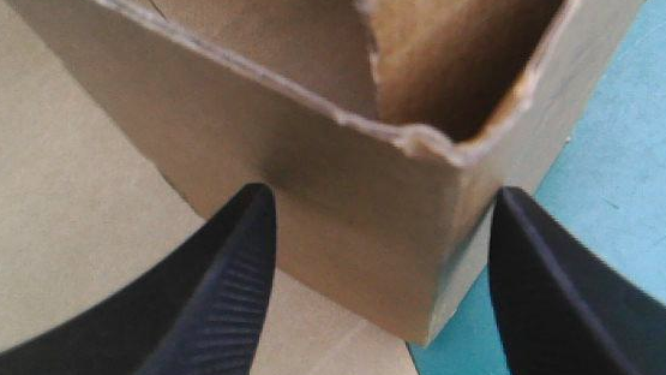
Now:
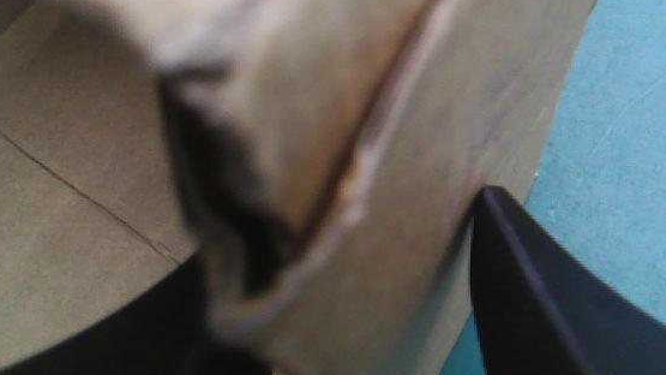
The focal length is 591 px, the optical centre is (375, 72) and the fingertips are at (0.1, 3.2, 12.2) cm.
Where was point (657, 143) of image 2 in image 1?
out of view
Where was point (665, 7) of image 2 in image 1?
out of view
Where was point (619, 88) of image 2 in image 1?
[656, 9]
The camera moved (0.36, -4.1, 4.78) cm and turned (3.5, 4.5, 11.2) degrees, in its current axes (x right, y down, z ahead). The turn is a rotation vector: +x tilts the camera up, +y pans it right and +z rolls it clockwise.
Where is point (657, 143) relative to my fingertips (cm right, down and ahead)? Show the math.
Match in image 1: out of view, so can't triangulate
Estimated depth ≈ 22.7 cm
Right of the camera = (x - centre x) · depth / focal length = (657 - 375) · 22.7 / 591 = 10.8 cm
Down from the camera = (y - centre y) · depth / focal length = (143 - 72) · 22.7 / 591 = 2.7 cm
From the fingertips = (right, down, depth) - fingertips = (10.8, 2.7, 22.7) - (0.1, 3.2, 12.2) = (10.7, -0.5, 10.5) cm
Is that point where the fingertips would close? no
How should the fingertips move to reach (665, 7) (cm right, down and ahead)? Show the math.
Match in image 1: out of view, so can't triangulate
Estimated depth ≈ 25.0 cm
Right of the camera ≈ 12.1 cm
Down from the camera ≈ -2.7 cm
From the fingertips = (right, down, depth) - fingertips = (12.1, -2.7, 25.0) - (0.1, 3.2, 12.2) = (12.0, -5.9, 12.8) cm
Is that point where the fingertips would close? no
